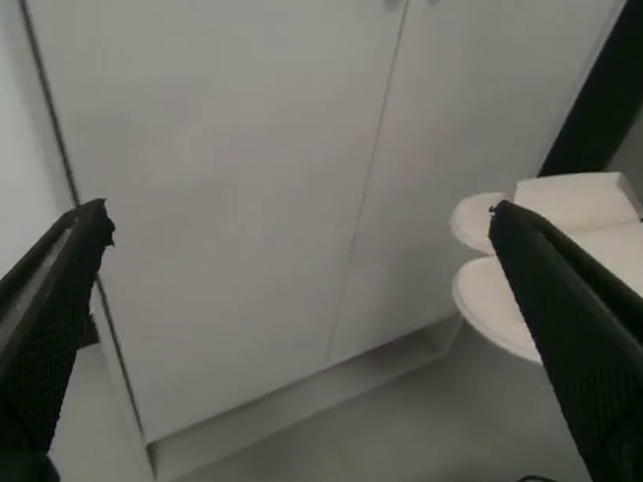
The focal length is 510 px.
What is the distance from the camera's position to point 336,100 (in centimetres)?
42.9

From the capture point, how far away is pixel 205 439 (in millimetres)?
752

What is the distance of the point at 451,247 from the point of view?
2.367 feet

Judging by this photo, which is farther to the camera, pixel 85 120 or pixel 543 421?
pixel 543 421

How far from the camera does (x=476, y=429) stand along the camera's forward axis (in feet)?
2.826

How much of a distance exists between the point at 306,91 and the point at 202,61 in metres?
0.099

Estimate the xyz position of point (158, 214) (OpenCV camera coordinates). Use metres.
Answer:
(-0.129, -0.021, 0.385)

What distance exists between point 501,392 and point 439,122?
575 millimetres

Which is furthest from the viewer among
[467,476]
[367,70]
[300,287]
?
[467,476]

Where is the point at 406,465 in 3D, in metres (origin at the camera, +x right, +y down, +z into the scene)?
(0.127, 0.345, 0.800)

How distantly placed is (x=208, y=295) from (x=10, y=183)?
0.324 metres

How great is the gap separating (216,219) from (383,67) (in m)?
0.191

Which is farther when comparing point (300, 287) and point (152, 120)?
point (300, 287)

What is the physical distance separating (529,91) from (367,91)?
240mm

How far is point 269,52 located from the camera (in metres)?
0.357

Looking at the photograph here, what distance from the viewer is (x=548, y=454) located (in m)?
0.851

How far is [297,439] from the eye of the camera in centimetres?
79.7

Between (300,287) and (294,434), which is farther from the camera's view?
(294,434)

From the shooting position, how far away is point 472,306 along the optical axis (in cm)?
34.0

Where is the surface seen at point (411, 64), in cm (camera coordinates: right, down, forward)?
(7.6, -15.5, 45.4)

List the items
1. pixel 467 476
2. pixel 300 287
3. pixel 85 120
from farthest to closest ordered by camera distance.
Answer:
pixel 467 476
pixel 300 287
pixel 85 120

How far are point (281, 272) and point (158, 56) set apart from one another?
11.06 inches

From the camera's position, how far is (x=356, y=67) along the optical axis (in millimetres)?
419
